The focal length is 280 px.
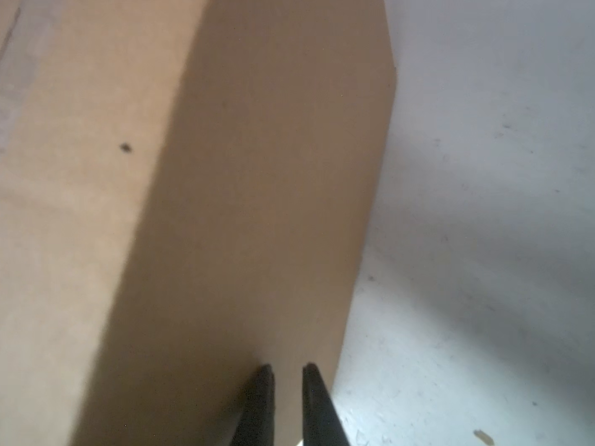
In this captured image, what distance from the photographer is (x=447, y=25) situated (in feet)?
0.674

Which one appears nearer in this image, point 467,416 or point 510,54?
point 467,416

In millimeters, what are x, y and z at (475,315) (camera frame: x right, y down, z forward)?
(102, 49, 166)

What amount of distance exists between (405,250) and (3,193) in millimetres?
185

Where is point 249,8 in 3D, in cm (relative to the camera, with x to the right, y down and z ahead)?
(-1.0, -4.3, 5.8)

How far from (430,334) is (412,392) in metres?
0.033

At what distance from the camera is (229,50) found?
56 millimetres

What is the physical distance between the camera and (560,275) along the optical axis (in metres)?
0.157

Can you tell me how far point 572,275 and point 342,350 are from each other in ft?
0.431

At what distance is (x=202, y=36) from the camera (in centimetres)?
5.0

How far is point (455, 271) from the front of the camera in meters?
0.174

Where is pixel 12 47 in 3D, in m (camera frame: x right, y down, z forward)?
(-0.070, -0.040, 0.066)

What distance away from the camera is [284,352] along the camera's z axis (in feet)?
0.343

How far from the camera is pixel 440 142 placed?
191mm

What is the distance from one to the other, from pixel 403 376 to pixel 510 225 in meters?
0.104

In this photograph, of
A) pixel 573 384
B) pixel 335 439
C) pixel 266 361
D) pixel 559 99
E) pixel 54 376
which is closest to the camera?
pixel 54 376

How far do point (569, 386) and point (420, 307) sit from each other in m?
0.073

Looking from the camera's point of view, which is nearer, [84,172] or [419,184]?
[84,172]

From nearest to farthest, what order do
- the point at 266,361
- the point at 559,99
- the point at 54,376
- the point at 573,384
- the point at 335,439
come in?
1. the point at 54,376
2. the point at 335,439
3. the point at 266,361
4. the point at 573,384
5. the point at 559,99

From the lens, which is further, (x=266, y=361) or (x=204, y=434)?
(x=266, y=361)

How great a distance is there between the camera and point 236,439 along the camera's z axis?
0.213 feet

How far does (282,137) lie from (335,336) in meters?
0.125

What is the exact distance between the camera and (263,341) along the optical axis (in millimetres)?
89
